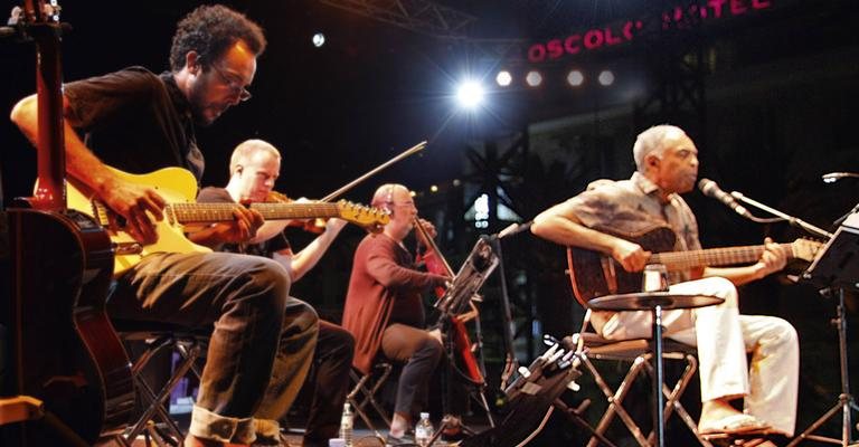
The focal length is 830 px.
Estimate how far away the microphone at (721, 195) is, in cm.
407.8
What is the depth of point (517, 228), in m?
4.89
